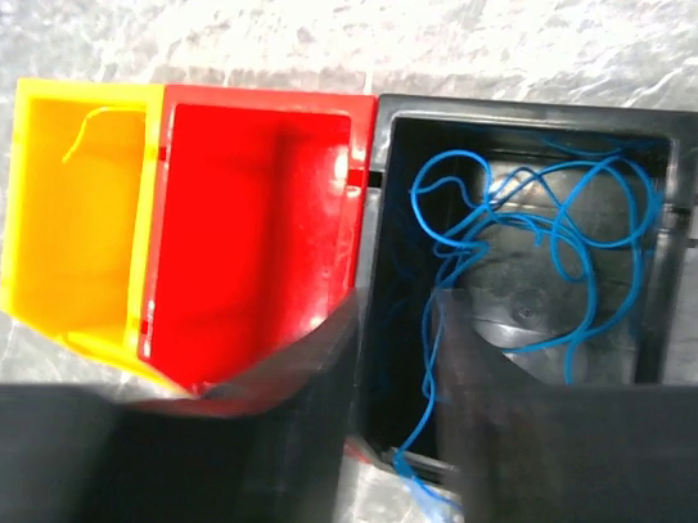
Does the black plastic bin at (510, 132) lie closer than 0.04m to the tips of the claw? nope
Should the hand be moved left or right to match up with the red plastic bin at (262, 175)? left
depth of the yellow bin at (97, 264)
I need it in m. 0.35
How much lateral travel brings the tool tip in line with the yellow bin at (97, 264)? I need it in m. 0.22 left
